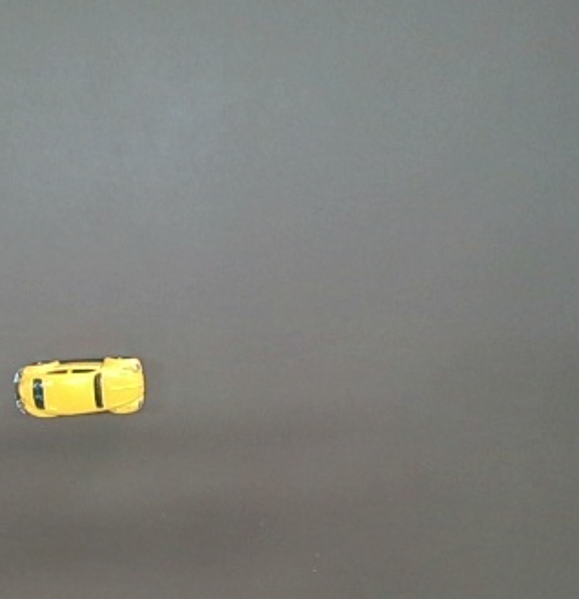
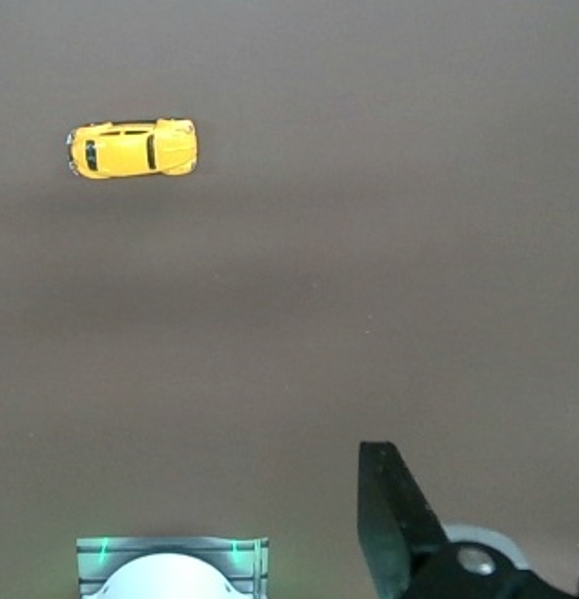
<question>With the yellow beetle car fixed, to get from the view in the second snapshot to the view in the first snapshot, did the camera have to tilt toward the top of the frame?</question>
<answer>yes</answer>
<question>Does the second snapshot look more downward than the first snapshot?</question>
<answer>yes</answer>
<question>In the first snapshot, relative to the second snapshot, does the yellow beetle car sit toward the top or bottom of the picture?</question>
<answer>bottom</answer>
